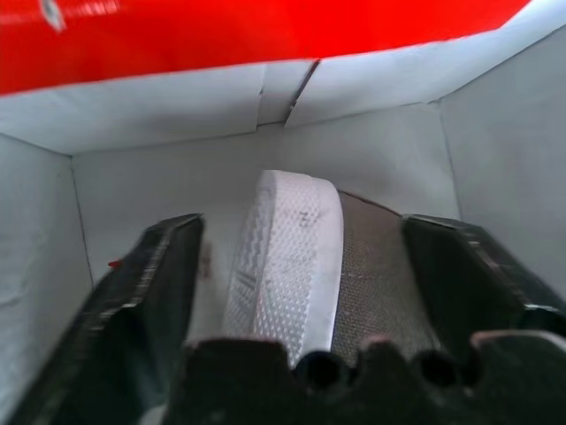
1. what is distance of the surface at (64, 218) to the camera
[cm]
The camera is separated from the surface at (64, 218) by 10.9 cm.
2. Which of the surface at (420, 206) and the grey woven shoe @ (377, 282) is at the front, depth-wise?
Between the surface at (420, 206) and the grey woven shoe @ (377, 282), the one closer to the camera is the grey woven shoe @ (377, 282).
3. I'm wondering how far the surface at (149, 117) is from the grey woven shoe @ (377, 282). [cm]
The grey woven shoe @ (377, 282) and the surface at (149, 117) are 8.1 cm apart.
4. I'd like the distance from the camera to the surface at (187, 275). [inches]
The surface at (187, 275) sits 3.3 in from the camera.
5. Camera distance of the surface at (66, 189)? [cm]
The surface at (66, 189) is at a depth of 11.2 cm.
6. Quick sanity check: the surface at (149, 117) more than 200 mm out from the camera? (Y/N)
N
